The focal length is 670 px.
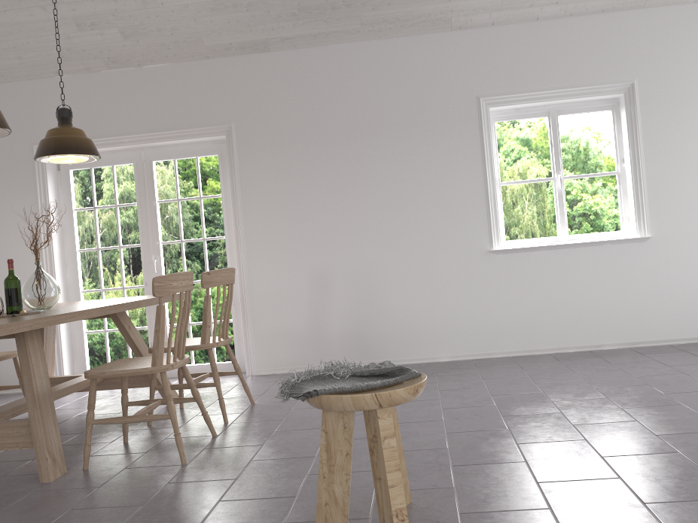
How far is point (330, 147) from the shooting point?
5439 millimetres

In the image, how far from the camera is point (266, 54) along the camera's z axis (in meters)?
5.48

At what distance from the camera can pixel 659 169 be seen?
518 cm

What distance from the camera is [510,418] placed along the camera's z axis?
3443 millimetres

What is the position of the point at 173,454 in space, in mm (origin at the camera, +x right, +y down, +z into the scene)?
(-869, 959, 3332)

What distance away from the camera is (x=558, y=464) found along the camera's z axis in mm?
2664

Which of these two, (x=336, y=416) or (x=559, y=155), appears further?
(x=559, y=155)

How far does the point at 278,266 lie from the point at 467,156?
1.77 meters

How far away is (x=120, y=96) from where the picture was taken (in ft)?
18.4

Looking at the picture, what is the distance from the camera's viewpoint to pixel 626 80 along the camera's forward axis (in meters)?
5.19

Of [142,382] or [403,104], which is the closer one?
[142,382]

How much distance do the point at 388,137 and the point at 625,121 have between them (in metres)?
1.89

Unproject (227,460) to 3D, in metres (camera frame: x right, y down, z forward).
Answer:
(-0.57, 0.93, 3.16)

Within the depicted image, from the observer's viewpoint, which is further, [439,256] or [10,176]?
[10,176]

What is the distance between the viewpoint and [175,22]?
524 centimetres

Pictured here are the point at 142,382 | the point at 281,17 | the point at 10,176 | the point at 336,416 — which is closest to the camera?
the point at 336,416

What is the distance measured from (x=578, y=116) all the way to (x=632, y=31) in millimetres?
745

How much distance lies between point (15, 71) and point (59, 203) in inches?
45.0

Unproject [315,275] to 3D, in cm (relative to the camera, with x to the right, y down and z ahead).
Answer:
(-28, 12, 547)

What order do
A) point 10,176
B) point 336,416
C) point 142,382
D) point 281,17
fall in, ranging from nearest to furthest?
point 336,416 → point 142,382 → point 281,17 → point 10,176

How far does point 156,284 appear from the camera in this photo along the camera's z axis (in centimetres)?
317

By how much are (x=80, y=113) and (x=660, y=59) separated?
4.74 metres

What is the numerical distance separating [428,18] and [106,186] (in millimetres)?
3077
